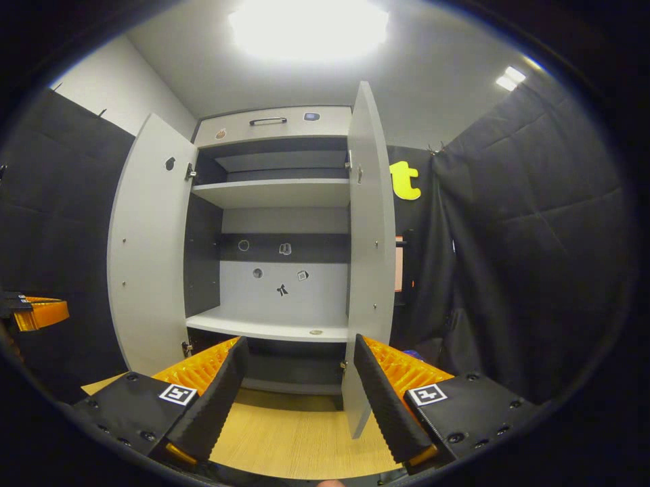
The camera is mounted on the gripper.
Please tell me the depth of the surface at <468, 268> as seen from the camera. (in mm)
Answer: 733 mm
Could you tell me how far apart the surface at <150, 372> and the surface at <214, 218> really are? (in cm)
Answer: 57.9 cm
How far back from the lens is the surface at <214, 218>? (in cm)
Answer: 66.8 cm
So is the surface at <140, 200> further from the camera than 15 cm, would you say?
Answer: yes
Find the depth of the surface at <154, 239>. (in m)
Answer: 0.371 m
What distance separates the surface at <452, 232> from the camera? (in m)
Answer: 0.832 m
